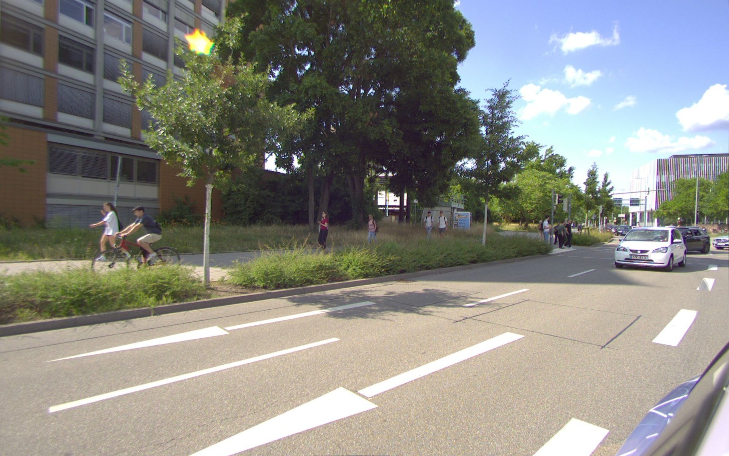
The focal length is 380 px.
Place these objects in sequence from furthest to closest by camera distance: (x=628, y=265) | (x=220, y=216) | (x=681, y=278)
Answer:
1. (x=220, y=216)
2. (x=628, y=265)
3. (x=681, y=278)

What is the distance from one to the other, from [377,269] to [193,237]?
29.8 feet

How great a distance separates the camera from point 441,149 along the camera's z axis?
68.6ft

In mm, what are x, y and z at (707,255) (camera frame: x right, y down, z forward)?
(17334, 1508, 18766)

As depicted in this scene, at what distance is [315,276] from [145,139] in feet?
14.7

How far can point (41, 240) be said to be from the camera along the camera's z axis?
12.1 meters

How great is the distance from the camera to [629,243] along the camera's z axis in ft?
44.2

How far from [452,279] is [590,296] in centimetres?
326

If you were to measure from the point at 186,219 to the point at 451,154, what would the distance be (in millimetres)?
15947

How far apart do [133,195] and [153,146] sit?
16827 mm

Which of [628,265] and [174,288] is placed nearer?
[174,288]

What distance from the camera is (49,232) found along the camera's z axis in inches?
490

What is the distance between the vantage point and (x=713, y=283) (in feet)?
31.8

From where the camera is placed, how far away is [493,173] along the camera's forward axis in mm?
15594

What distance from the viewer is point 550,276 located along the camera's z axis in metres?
10.9

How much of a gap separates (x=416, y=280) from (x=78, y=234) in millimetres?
12061

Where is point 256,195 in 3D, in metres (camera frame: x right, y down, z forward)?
(-7.25, -1.88, 26.45)

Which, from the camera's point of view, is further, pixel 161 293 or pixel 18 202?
pixel 18 202

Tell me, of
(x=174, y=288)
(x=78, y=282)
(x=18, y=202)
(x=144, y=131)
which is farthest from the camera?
(x=18, y=202)

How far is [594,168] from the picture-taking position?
1170 inches

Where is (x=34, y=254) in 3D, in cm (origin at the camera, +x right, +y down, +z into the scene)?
(-912, 82, 1057)

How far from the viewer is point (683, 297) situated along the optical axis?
7.99 metres
